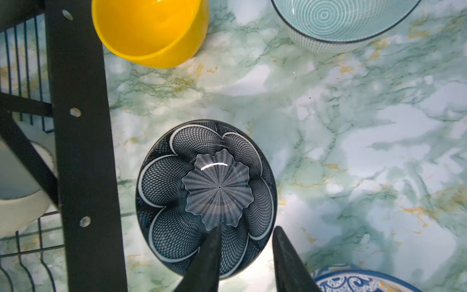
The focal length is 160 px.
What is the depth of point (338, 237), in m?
0.161
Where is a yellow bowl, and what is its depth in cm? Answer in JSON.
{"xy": [153, 32], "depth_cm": 19.1}
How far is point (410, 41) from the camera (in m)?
0.159
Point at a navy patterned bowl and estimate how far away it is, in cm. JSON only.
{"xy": [206, 184], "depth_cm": 15.7}
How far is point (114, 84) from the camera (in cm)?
21.0
